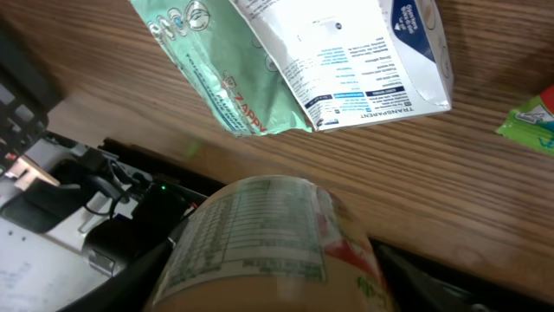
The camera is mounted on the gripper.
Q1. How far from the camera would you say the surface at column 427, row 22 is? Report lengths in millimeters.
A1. 119 mm.

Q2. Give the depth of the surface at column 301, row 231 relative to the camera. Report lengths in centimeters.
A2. 7.2 cm.

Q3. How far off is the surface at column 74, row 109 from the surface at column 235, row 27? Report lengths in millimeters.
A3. 379 mm.

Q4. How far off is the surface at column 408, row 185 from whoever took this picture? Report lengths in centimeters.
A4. 23.1 cm.

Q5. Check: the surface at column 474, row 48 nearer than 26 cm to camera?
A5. Yes.

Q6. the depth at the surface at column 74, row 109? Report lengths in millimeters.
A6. 411 mm.

